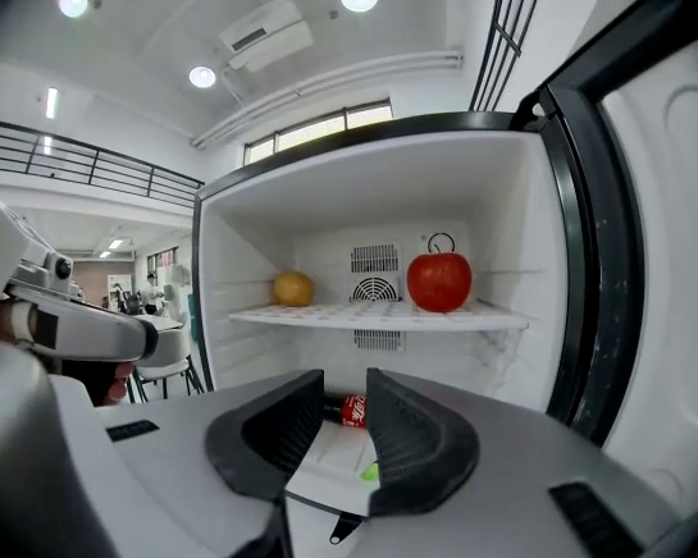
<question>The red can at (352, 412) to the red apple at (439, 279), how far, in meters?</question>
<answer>0.281m.</answer>
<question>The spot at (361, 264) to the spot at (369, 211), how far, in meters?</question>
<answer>0.108m.</answer>
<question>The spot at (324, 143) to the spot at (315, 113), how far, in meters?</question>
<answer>4.572m.</answer>
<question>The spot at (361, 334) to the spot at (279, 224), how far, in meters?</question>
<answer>0.256m.</answer>
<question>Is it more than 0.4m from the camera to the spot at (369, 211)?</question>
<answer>Nope.</answer>
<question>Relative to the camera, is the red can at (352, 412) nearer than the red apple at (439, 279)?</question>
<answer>Nope.</answer>
